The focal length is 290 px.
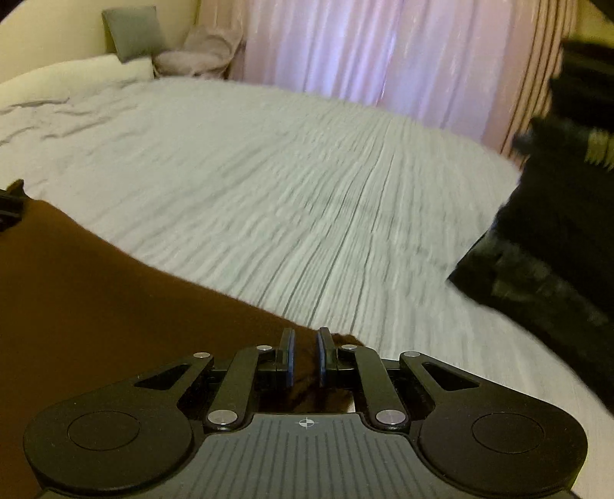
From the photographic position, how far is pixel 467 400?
60mm

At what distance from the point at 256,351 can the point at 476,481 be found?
3.03 inches

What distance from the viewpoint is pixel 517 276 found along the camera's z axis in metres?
0.26

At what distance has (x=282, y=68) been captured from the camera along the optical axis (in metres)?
1.57

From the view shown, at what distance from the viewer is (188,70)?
1330 millimetres

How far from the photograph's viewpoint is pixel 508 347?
8.70 inches

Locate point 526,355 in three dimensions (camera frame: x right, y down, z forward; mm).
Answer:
(211, 87, 211)

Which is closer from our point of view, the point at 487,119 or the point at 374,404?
the point at 374,404

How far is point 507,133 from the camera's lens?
51.68 inches

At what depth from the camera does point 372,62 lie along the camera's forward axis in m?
1.40

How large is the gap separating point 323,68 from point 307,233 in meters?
1.73

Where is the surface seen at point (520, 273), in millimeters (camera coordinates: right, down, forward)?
(230, 7, 253)

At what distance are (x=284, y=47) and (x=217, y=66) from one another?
1.513 ft

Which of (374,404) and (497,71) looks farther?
(497,71)

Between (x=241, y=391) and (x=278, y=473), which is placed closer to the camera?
(x=278, y=473)

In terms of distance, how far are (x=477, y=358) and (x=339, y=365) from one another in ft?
0.60

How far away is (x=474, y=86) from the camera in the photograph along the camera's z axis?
1248 millimetres
